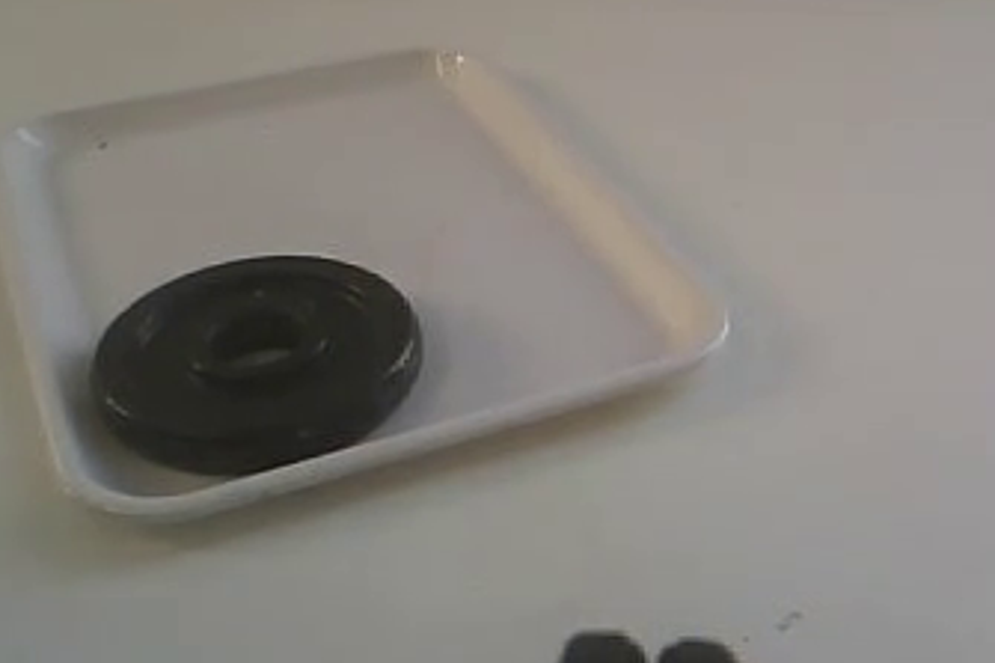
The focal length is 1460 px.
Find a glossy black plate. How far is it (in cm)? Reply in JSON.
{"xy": [256, 361], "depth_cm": 42.9}
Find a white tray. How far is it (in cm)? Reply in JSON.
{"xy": [298, 138], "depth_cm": 57.3}
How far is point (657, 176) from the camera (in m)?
0.548
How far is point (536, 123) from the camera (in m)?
0.562
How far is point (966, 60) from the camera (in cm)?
62.1
